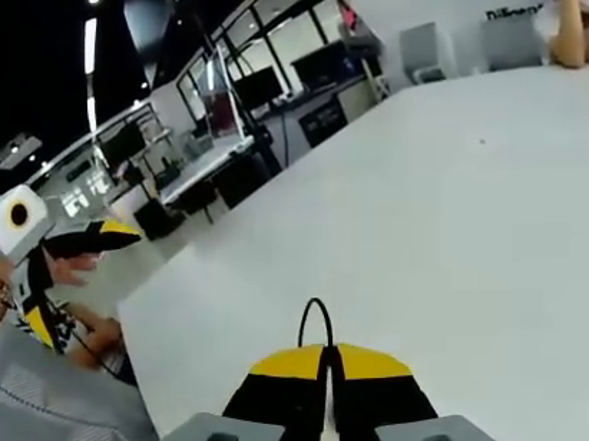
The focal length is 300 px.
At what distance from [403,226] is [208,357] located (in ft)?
0.884

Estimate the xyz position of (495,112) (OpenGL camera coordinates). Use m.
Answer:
(0.409, 0.218, -0.494)

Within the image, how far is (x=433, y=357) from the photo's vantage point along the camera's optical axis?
0.625ft

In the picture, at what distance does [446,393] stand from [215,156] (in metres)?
0.717

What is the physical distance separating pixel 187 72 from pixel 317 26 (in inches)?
107.32

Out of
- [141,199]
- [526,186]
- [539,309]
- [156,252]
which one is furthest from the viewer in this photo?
[141,199]

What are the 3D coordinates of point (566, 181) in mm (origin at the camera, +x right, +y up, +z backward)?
(313, 38, -244)

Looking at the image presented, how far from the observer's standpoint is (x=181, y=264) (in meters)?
0.562

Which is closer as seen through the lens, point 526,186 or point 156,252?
point 526,186

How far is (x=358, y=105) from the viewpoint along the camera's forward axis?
2.403 meters

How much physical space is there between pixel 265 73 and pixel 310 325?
297.5 centimetres

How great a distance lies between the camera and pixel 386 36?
6.946 feet

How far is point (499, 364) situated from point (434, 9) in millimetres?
2543

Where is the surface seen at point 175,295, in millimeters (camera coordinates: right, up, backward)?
(-195, -124, -460)

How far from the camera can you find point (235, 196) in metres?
2.689

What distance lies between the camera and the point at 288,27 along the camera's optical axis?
3.493 meters

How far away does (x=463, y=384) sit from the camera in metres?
0.159

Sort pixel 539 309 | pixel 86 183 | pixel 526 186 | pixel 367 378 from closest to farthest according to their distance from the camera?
pixel 367 378
pixel 539 309
pixel 526 186
pixel 86 183

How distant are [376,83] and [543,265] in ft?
8.326

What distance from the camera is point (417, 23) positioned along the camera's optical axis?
74.66 inches

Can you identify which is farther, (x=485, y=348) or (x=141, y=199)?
(x=141, y=199)

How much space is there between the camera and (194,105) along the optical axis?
5.067 m

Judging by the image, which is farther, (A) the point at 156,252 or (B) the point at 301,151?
(A) the point at 156,252
